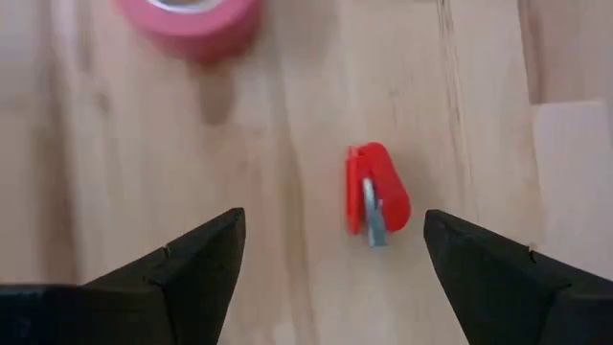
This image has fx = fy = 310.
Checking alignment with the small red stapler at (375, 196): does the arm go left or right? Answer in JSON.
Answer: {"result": "right"}
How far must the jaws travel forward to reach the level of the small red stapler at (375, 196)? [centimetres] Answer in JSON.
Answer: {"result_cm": 1.9}
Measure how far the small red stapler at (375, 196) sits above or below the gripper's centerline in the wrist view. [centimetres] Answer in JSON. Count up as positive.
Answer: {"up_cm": 0.4}
